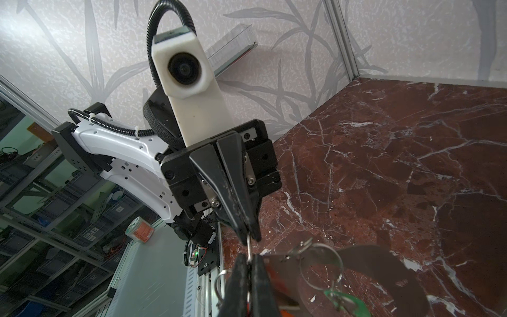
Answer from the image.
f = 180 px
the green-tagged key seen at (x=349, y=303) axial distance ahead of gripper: 85 millimeters
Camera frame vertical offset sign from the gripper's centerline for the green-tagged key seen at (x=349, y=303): down
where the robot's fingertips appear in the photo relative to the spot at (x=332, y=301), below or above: above
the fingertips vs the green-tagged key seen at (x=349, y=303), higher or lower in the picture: higher
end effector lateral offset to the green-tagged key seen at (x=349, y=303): right 157 millimeters
